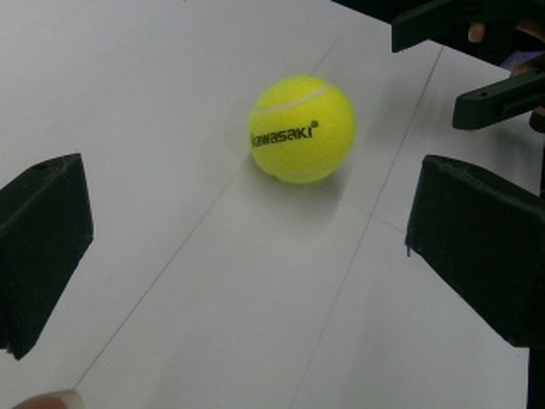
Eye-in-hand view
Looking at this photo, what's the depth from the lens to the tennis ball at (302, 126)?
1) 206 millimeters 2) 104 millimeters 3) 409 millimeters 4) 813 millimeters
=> 1
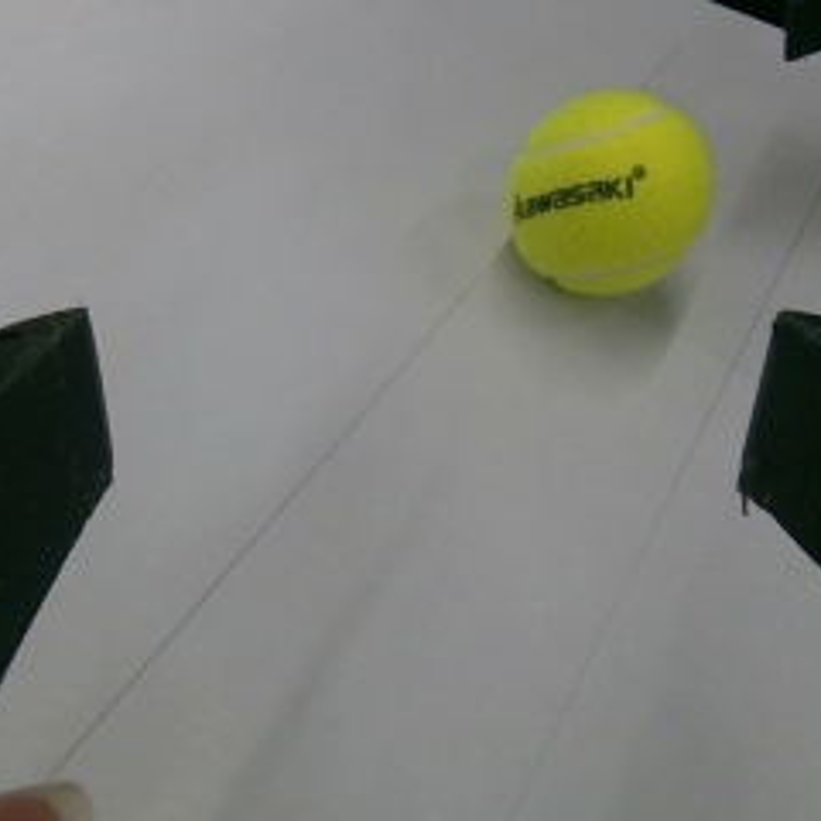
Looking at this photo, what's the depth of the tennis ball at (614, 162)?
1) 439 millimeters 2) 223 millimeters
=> 2
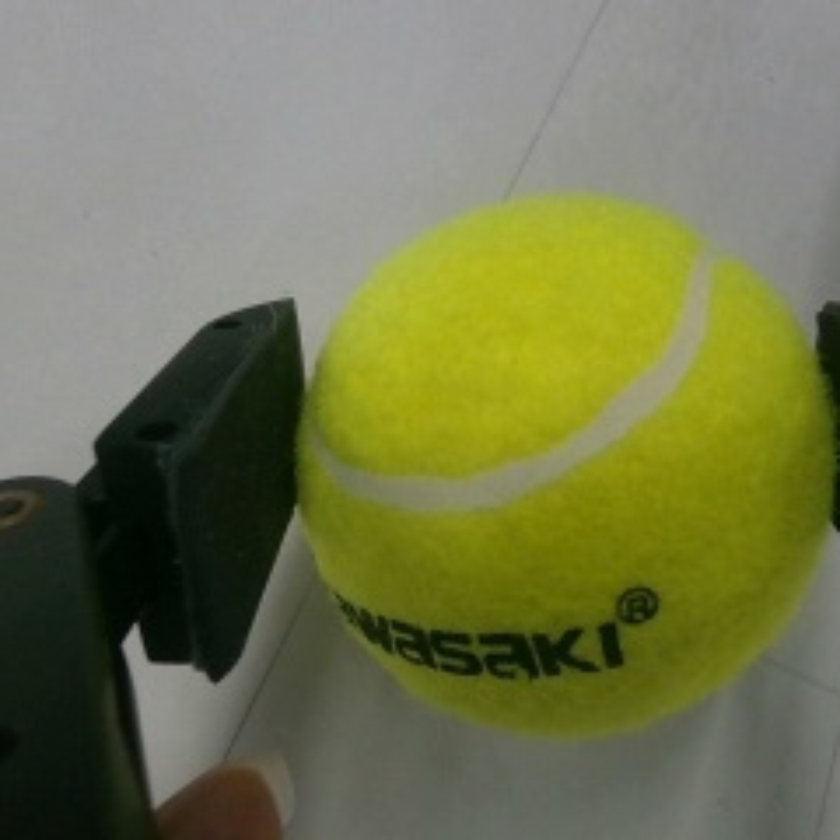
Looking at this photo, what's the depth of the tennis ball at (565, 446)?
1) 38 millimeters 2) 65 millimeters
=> 2
